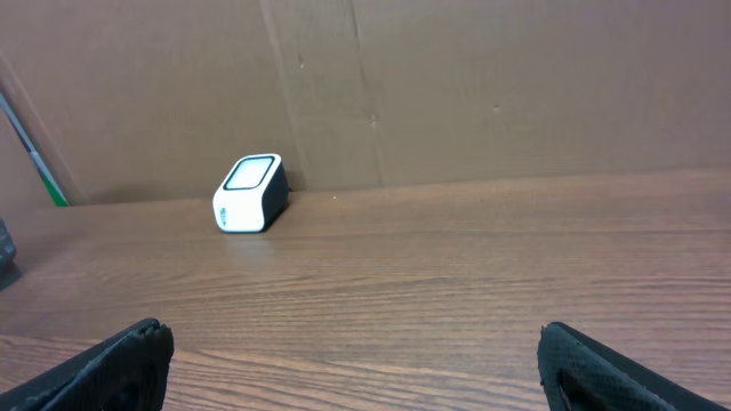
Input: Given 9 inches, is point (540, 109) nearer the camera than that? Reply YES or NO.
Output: NO
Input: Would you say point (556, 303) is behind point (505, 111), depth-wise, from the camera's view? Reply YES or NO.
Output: NO
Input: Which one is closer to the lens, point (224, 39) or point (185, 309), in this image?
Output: point (185, 309)
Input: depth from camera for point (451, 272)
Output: 16.2 inches
